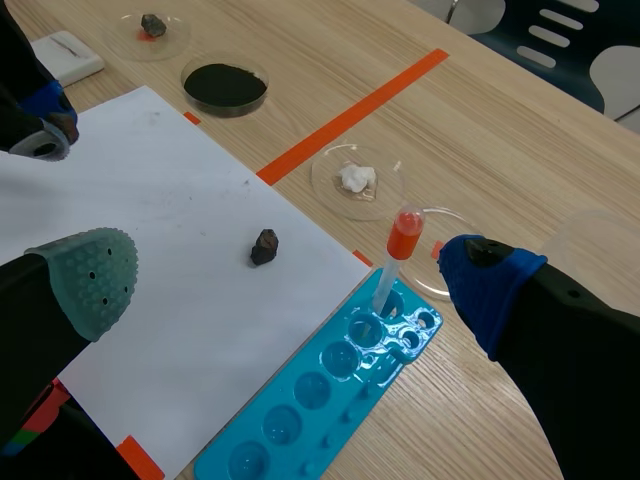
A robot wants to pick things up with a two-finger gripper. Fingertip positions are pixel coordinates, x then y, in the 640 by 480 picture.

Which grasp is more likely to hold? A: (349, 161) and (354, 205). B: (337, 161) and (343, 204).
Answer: A

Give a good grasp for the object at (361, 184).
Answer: [[327, 175], [385, 190]]

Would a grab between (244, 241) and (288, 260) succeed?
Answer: Yes

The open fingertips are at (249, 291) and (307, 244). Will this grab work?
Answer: No

